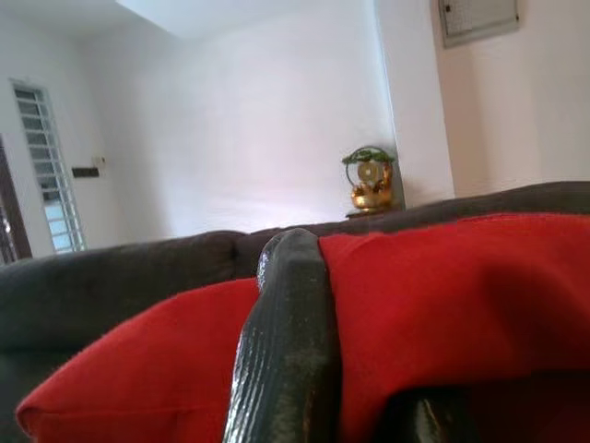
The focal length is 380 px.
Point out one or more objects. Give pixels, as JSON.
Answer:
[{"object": "white wall", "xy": [259, 121]}, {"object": "louvred window", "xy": [46, 166]}]

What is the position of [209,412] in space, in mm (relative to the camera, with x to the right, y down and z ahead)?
(-17, 38, 74)

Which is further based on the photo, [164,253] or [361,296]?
[164,253]

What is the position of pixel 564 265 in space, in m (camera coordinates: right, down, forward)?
(0.046, 0.008, 0.062)

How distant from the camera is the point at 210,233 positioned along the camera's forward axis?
84.6 centimetres

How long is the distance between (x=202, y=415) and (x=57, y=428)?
0.096 feet

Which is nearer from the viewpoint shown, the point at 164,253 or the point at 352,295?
the point at 352,295

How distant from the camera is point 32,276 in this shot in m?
0.901

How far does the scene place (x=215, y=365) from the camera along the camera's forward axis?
0.080 metres

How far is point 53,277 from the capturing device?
873mm

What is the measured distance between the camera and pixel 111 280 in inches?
32.45

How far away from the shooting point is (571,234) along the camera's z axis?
0.065 metres

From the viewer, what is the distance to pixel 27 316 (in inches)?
34.62

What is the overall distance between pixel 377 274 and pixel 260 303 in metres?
0.020

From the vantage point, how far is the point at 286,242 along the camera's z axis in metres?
0.081

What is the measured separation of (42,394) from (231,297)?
4.4 centimetres

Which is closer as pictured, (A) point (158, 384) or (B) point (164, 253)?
(A) point (158, 384)

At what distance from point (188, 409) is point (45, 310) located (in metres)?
0.978
